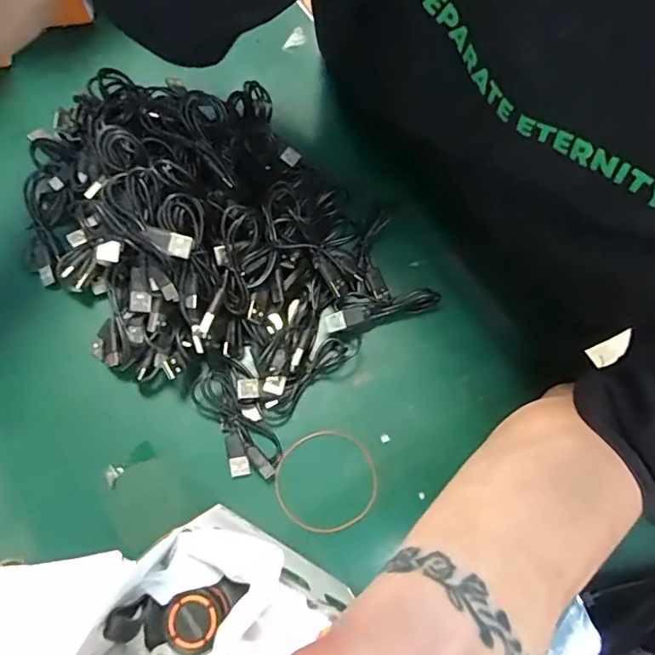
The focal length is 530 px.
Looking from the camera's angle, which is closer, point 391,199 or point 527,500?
point 527,500

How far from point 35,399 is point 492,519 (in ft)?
0.994

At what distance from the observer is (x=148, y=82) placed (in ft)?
1.337

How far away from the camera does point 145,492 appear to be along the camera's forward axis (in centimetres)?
33.9

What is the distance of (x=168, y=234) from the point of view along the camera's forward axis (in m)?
0.304

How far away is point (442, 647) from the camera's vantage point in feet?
0.460

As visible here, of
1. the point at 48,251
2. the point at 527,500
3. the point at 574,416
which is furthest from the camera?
the point at 48,251

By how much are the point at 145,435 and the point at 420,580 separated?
9.43 inches

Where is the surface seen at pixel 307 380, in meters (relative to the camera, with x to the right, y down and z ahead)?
(-0.014, 0.036, 0.363)

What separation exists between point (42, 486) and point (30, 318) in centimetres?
11.7

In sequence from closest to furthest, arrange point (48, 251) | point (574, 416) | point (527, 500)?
point (527, 500), point (574, 416), point (48, 251)

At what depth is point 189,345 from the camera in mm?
339

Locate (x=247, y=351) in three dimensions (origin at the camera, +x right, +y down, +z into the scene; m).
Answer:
(-0.056, 0.017, 0.368)

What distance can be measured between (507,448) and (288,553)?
6.35 inches

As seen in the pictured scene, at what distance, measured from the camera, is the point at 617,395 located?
0.272 m

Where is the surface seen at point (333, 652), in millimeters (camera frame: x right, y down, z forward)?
(1, 82, 133)

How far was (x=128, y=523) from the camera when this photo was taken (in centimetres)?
33.1

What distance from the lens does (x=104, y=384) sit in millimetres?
364

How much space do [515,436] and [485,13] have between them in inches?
7.76

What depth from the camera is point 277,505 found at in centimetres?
34.3

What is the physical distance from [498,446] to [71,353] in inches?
11.29

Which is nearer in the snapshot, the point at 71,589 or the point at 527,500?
the point at 527,500

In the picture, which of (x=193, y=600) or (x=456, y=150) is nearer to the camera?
(x=193, y=600)
